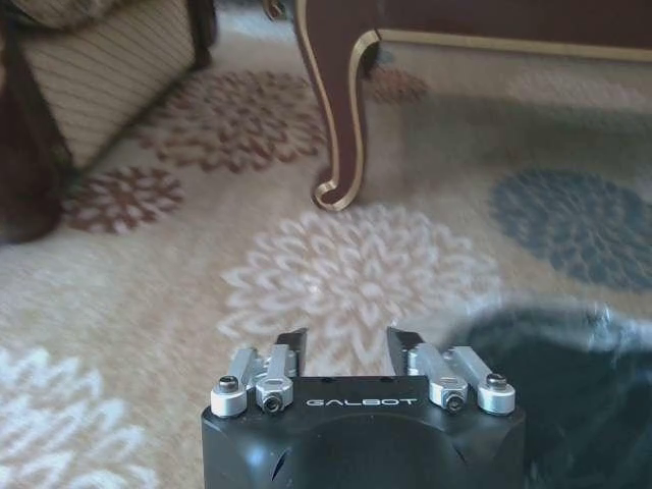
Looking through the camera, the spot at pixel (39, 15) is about 59.3 cm away.
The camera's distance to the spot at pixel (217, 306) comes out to 58.5 cm.
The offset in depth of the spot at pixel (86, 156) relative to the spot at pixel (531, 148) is -22.2 cm.
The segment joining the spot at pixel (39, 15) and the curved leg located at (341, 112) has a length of 47.2 cm.
